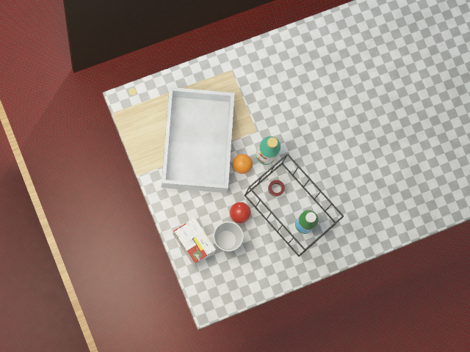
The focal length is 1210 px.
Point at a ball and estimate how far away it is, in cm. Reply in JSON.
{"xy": [240, 213], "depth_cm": 364.8}
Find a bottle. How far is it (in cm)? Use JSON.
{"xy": [268, 150], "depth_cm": 361.9}
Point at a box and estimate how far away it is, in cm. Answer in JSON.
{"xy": [194, 241], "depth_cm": 361.9}
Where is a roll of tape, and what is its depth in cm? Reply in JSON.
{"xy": [280, 184], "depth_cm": 373.0}
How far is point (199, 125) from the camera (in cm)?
375.7
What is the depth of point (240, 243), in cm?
362.3
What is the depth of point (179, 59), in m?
4.518
